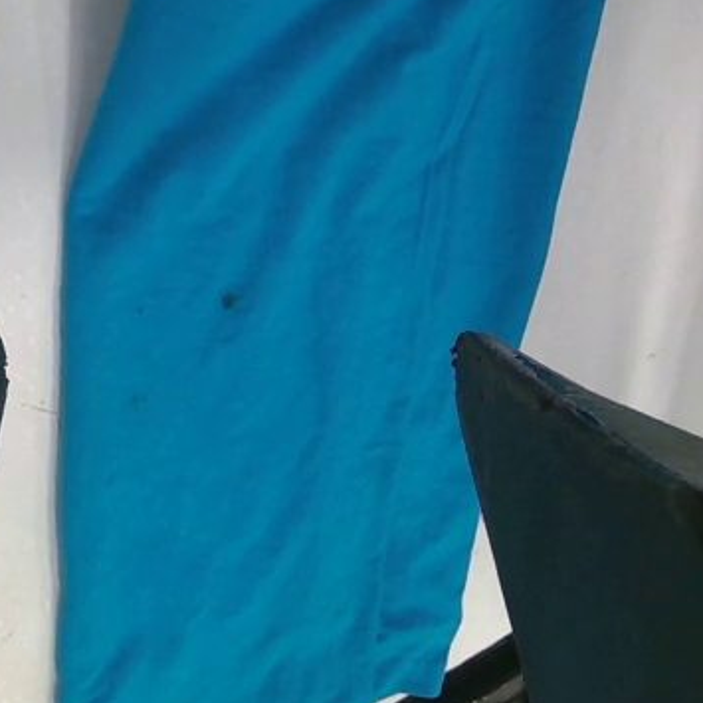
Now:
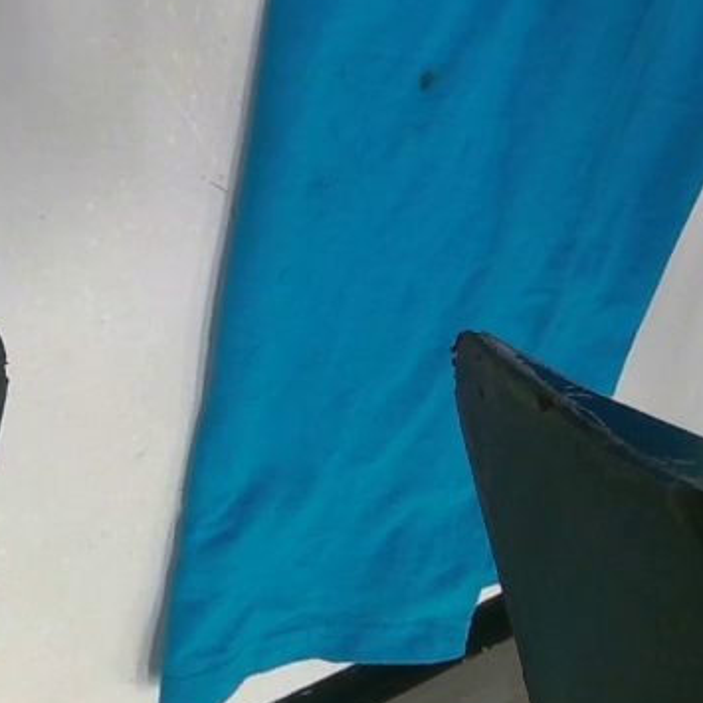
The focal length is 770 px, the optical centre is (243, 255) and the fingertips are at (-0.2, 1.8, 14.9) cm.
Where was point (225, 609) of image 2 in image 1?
out of view
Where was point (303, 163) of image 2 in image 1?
[116, 385]
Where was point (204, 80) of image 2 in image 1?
[11, 329]
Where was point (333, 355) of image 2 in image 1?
[180, 531]
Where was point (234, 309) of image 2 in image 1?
[72, 512]
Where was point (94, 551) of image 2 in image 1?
out of view
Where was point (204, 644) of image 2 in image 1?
out of view
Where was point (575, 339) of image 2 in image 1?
[432, 472]
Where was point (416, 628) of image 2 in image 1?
out of view
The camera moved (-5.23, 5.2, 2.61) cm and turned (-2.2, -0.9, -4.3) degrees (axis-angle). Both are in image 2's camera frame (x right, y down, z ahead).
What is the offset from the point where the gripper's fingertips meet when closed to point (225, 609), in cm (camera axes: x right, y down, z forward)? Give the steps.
Same point in image 1: out of view, so can't triangulate
Depth by eye ≈ 25.7 cm
Right of the camera = (x − centre x) × depth / focal length = (225 − 243) × 25.7 / 770 = -0.6 cm
Down from the camera = (y − centre y) × depth / focal length = (609 − 255) × 25.7 / 770 = 11.8 cm
From the fingertips = (right, down, depth) − fingertips = (-0.6, 11.8, 25.7) − (-0.2, 1.8, 14.9) = (-0.4, 10.0, 10.8) cm
Would the fingertips close on that exact spot? no
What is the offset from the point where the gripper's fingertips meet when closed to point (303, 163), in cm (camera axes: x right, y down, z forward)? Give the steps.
Same point in image 1: (116, 385)
Lens distortion: small
Without the rotation = (116, 385) rotated by (2.2, 0.9, 4.3) degrees = (121, 345)
Shift in x = 121 − 303 = -182 px
Pixels from centre = 121 − 243 = -122 px
Depth = (focal length × move right − pixels from centre × move ahead) / shift = (770 × (-5.23) − (-122) × 2.61) / (-182) = (-4027.1 − (-318.42)) / (-182) = -3708.68 / (-182) = 20.4 cm
Right of the camera = (x − centre x) × depth / focal length = (303 − 243) × 20.4 / 770 = 1.6 cm
Down from the camera = (y − centre y) × depth / focal length = (163 − 255) × 20.4 / 770 = -2.4 cm
From the fingertips = (right, down, depth) − fingertips = (1.6, -2.4, 20.4) − (-0.2, 1.8, 14.9) = (1.8, -4.2, 5.5) cm
Would the fingertips close on that exact spot? no
